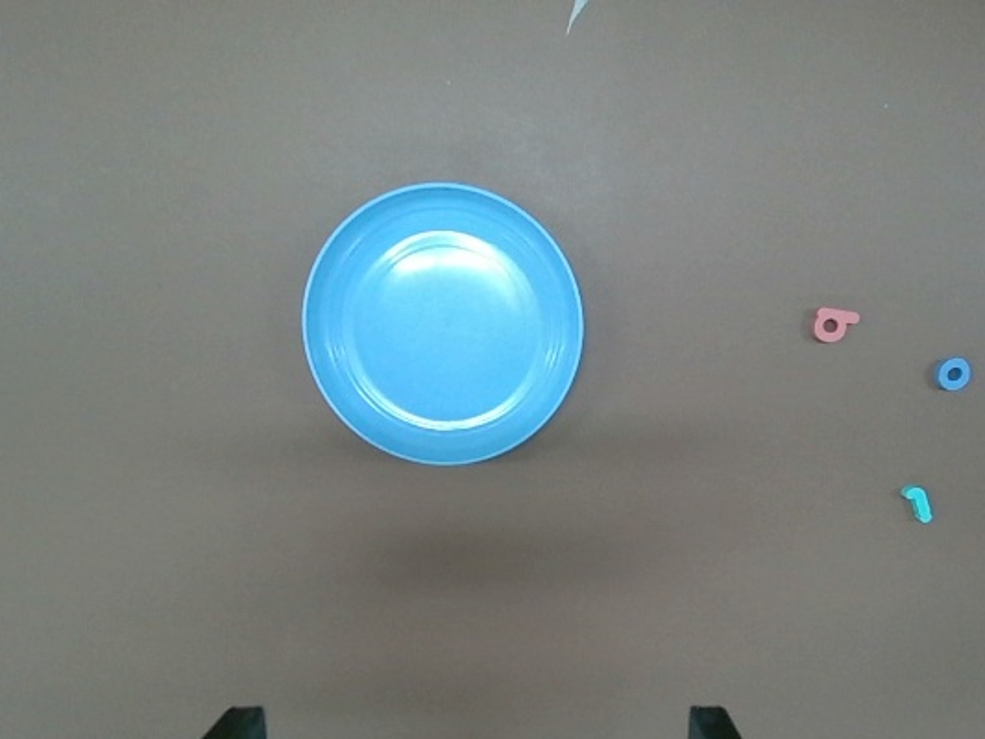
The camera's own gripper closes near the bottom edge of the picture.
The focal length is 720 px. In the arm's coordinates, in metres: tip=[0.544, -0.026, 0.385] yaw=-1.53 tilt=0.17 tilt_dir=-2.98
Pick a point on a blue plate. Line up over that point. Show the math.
Blue plate: pixel (442, 327)
Going straight down, the gripper lands at: (499, 405)
Offset right in the image ≈ -0.040 m
Offset up in the image ≈ 0.059 m
Image right, in the arm's axes = (cos(yaw), sin(yaw)) = (cos(-1.53), sin(-1.53)) = (0.041, -0.999)
Image up, in the arm's axes = (-sin(yaw), cos(yaw)) = (0.999, 0.041)
Move = offset right × image right + offset up × image up = -0.040 × (0.041, -0.999) + 0.059 × (0.999, 0.041) = (0.057, 0.042) m
Target = tip + move = (0.544, -0.026) + (0.057, 0.042) = (0.601, 0.016) m
Distance to move = √(0.057² + 0.042²) = 0.071 m
Lined up before moving (within 0.02 m)? 0.071 ≥ 0.02, so no
